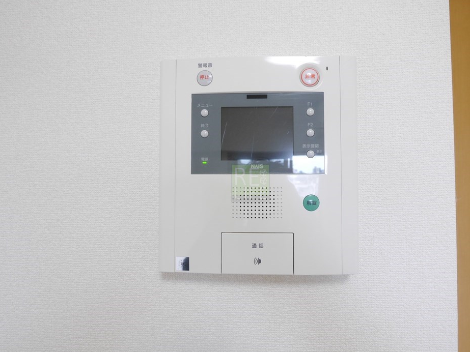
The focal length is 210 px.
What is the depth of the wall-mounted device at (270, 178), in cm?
22.4
